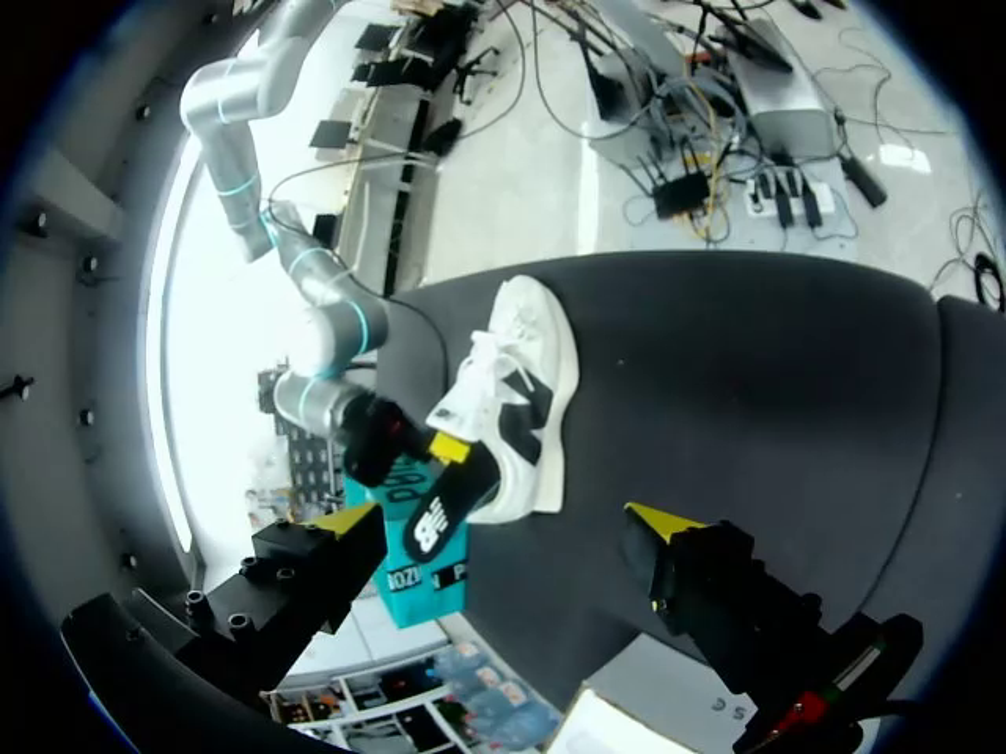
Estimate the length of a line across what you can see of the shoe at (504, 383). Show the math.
True span: about 27.9 cm
Edges: (486, 522), (518, 276)
Span in the image = sqrt((518 - 486)^2 + (522 - 276)^2) = 248 px
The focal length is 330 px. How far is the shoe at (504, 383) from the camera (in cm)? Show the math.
Distance = focal length * true span / span in the image = 330 * 27.9 / 248 = 37.1 cm
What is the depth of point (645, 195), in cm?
91.4
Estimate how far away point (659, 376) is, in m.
0.283
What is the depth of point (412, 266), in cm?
285.1
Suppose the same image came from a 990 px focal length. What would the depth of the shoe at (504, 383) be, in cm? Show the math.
Distance = focal length * true span / span in the image = 990 * 27.9 / 248 = 111.4 cm
